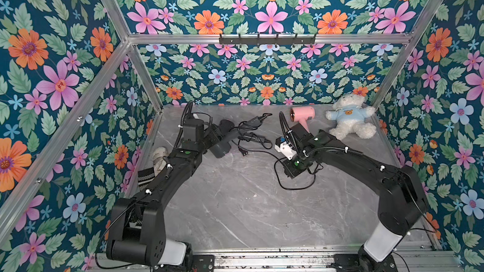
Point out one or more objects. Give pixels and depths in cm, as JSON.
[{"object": "black hook rail", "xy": [239, 41], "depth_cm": 93.4}, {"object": "black white striped sock", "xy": [144, 175], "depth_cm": 96.2}]
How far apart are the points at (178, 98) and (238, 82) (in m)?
0.35
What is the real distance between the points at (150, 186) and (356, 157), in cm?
48.9
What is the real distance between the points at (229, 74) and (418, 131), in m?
0.88
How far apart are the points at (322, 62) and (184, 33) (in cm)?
63.2
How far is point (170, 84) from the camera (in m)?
1.15
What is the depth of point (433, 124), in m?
0.88
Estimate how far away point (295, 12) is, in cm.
87.9
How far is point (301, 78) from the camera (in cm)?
112.5
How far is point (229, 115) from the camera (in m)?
1.19
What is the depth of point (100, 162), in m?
0.83
